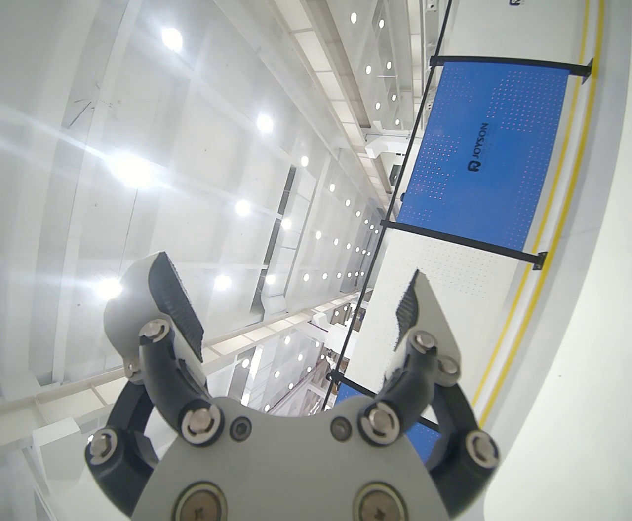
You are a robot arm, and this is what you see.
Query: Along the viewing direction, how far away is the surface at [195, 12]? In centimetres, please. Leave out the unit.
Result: 584
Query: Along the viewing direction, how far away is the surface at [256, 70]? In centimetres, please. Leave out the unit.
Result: 769
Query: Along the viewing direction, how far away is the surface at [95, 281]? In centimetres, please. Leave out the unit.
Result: 659
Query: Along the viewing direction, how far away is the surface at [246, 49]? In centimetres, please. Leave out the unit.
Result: 717
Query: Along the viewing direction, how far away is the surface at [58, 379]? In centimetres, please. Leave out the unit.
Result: 601
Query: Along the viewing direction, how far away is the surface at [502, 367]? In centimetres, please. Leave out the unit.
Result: 158
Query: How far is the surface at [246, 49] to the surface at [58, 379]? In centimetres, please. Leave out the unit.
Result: 1133
